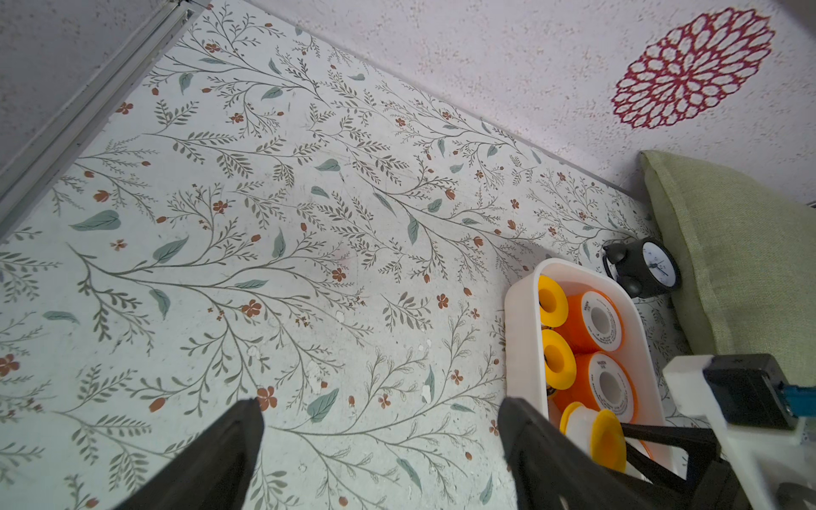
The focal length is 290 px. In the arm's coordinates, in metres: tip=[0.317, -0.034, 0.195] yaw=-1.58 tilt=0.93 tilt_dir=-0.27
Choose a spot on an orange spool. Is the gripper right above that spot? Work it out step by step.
Orange spool: pixel (590, 330)
Spot straight below the gripper: (320, 398)
Gap right in the picture ≈ 0.295 m
Gap up in the picture ≈ 0.063 m
Picture right, in the arm's axes = (cos(yaw), sin(yaw)) = (cos(-1.58), sin(-1.58)) = (-0.009, -1.000)
Picture up, in the arm's axes = (-sin(yaw), cos(yaw)) = (1.000, -0.009)
Move = gap right × picture right + gap up × picture up = 0.295 × (-0.009, -1.000) + 0.063 × (1.000, -0.009) = (0.060, -0.296) m
Target = tip + move = (0.317, -0.034) + (0.060, -0.296) = (0.377, -0.330) m
Distance to move = √(0.060² + (-0.296)²) = 0.302 m
Lined up (within 0.02 m)? 0.302 ≥ 0.02, so no
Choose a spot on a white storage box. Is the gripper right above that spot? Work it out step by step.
White storage box: pixel (576, 279)
Spot straight below the gripper: (320, 398)
Gap right in the picture ≈ 0.302 m
Gap up in the picture ≈ 0.124 m
Picture right, in the arm's axes = (cos(yaw), sin(yaw)) = (cos(-1.58), sin(-1.58)) = (-0.009, -1.000)
Picture up, in the arm's axes = (-sin(yaw), cos(yaw)) = (1.000, -0.009)
Move = gap right × picture right + gap up × picture up = 0.302 × (-0.009, -1.000) + 0.124 × (1.000, -0.009) = (0.121, -0.303) m
Target = tip + move = (0.317, -0.034) + (0.121, -0.303) = (0.438, -0.337) m
Distance to move = √(0.121² + (-0.303)²) = 0.326 m
Lined up (within 0.02 m)? 0.326 ≥ 0.02, so no
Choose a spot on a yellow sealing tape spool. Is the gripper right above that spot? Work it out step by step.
Yellow sealing tape spool: pixel (553, 309)
Spot straight below the gripper: (320, 398)
Gap right in the picture ≈ 0.256 m
Gap up in the picture ≈ 0.084 m
Picture right, in the arm's axes = (cos(yaw), sin(yaw)) = (cos(-1.58), sin(-1.58)) = (-0.009, -1.000)
Picture up, in the arm's axes = (-sin(yaw), cos(yaw)) = (1.000, -0.009)
Move = gap right × picture right + gap up × picture up = 0.256 × (-0.009, -1.000) + 0.084 × (1.000, -0.009) = (0.082, -0.257) m
Target = tip + move = (0.317, -0.034) + (0.082, -0.257) = (0.399, -0.291) m
Distance to move = √(0.082² + (-0.257)²) = 0.270 m
Lined up (within 0.02 m)? 0.270 ≥ 0.02, so no
